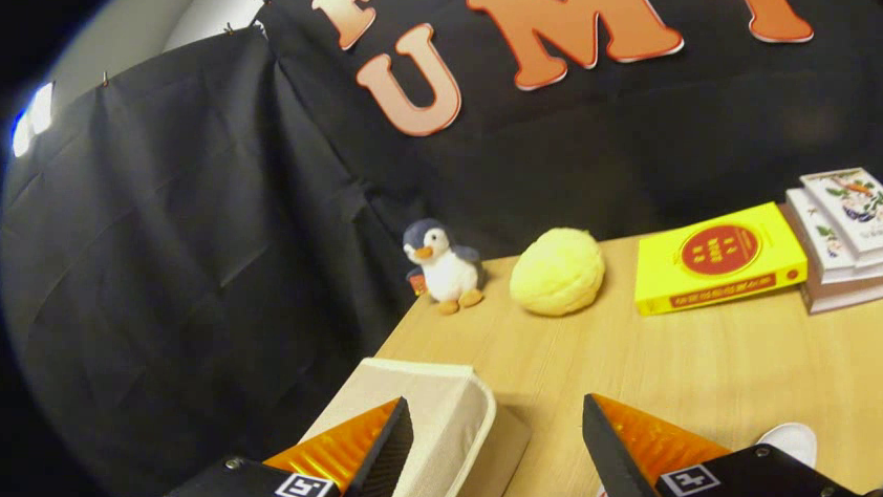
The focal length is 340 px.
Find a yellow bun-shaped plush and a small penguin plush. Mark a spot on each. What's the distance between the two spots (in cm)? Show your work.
Yellow bun-shaped plush: at (558, 267), depth ≈ 55.5 cm
Small penguin plush: at (451, 262), depth ≈ 73.8 cm
Offset in the image plane ≈ 19.6 cm
Depth offset = 73.8 - 55.5 = 18.3 cm
Straight-line distance = √(offset in the image plane² + depth offset²) = √(19.6² + 18.3²) = 26.8 cm
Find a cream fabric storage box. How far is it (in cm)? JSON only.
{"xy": [469, 435], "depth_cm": 28.5}
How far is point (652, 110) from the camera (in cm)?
57.0
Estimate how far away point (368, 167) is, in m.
1.043
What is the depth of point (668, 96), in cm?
53.6
